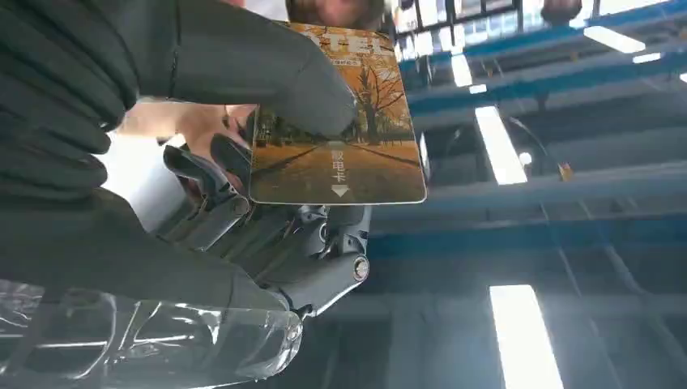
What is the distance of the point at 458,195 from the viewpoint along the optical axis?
2.312 meters

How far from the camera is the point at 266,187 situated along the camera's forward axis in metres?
0.106

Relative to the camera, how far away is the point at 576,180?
2074mm

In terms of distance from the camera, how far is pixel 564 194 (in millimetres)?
2132

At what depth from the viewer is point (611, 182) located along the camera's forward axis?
200.3cm

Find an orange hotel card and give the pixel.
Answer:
[336,153]
